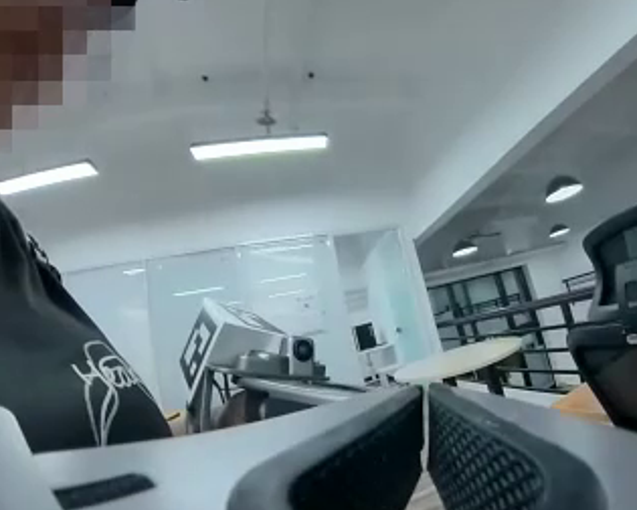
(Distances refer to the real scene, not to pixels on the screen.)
What is the Euclidean distance between the spot at (265, 288) and the spot at (257, 253)?
That's roughly 1.4 feet.
Which object, the spot at (352, 88) or the spot at (265, 288), has more distance to the camera?
The spot at (265, 288), by depth.
how far away is the spot at (306, 100) from the camera in this shot
It's roughly 10.5 feet from the lens.
Estimate the camera's range to the spot at (330, 118).
The spot at (330, 118) sits about 11.3 feet away.
How much distance separates the camera from the spot at (383, 3)?
Its depth is about 6.9 feet.
